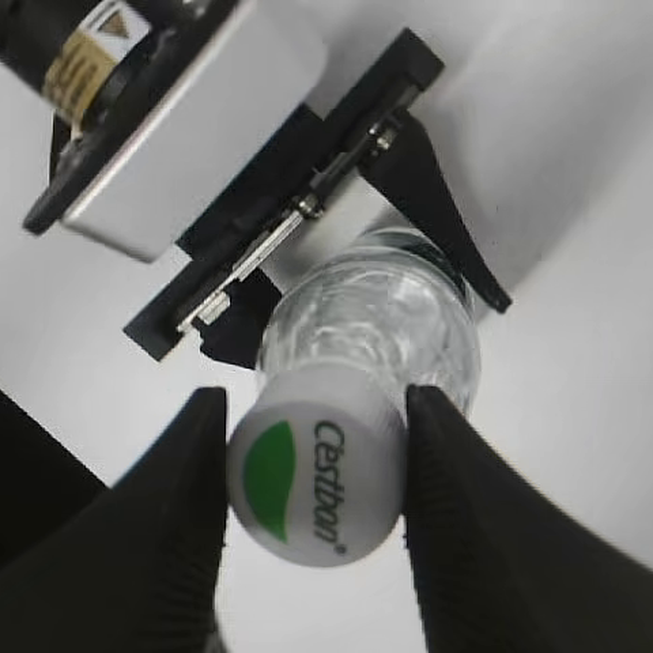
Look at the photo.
> Euclidean distance, fingertips → the white cap @ <316, 489>? [inches] Just the number.
0.7
